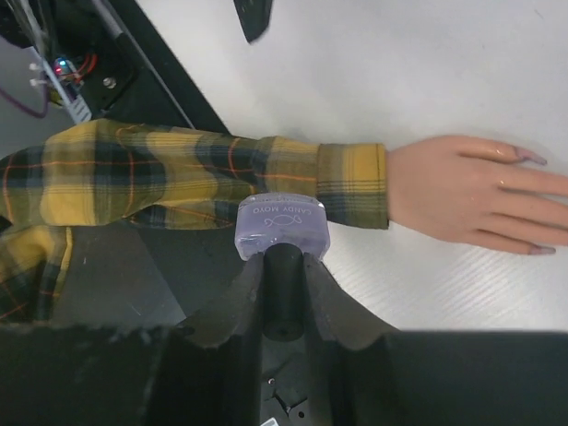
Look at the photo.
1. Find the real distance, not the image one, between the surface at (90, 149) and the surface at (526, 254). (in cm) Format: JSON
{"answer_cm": 42}
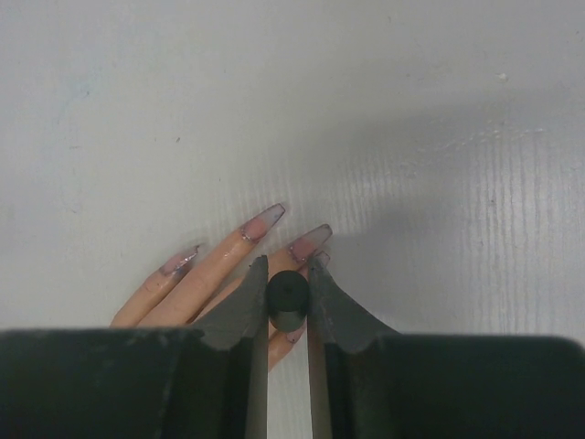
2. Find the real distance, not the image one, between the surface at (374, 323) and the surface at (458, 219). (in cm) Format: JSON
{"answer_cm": 10}
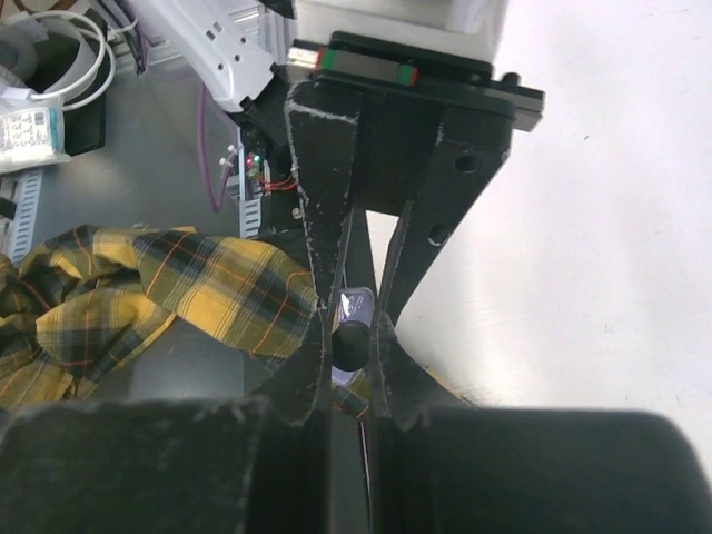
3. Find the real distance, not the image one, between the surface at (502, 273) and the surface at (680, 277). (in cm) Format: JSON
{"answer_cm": 17}
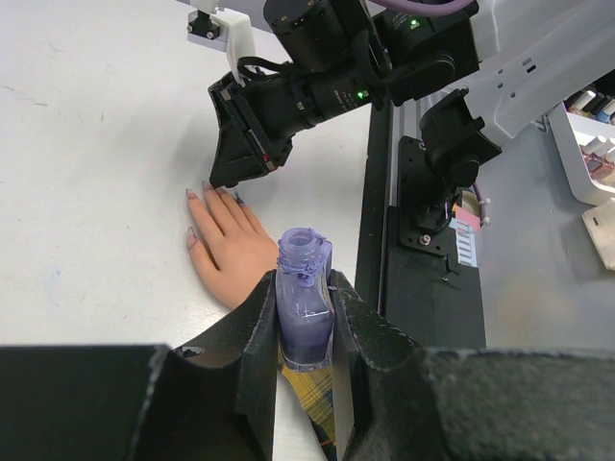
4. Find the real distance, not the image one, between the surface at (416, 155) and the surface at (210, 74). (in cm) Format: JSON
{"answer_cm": 32}
